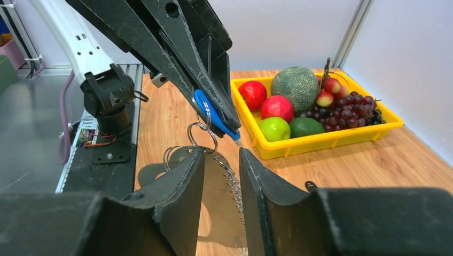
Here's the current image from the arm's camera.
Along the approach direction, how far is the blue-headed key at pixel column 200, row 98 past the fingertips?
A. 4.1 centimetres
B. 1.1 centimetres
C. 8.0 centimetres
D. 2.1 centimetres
D
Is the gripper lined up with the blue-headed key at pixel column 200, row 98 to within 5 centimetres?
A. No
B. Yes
B
